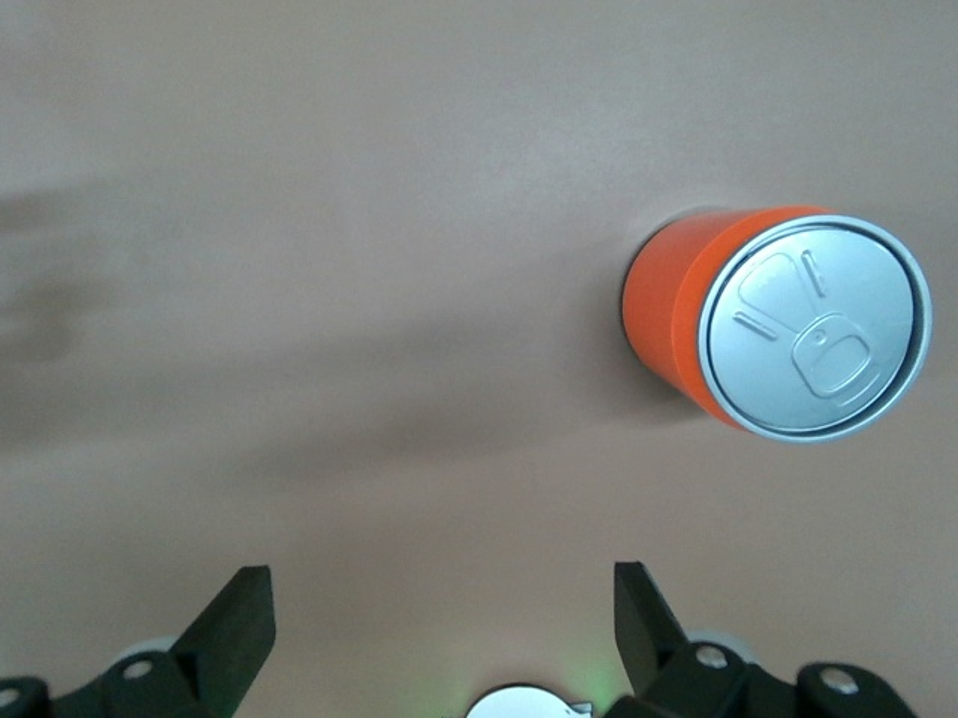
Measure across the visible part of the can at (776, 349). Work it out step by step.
Actual size ≈ 16.7 cm
Endpoints: (776, 208), (776, 439)
Apparent size = 439 - 208 = 231 px
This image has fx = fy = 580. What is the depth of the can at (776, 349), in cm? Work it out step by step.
Depth = focal length * actual size / apparent size = 580 * 16.7 / 231 = 41.9 cm
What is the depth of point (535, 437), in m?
0.640
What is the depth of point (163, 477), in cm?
65.4
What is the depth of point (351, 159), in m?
0.578
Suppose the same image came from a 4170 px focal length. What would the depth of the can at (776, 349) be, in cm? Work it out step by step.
Depth = focal length * actual size / apparent size = 4170 * 16.7 / 231 = 301.5 cm
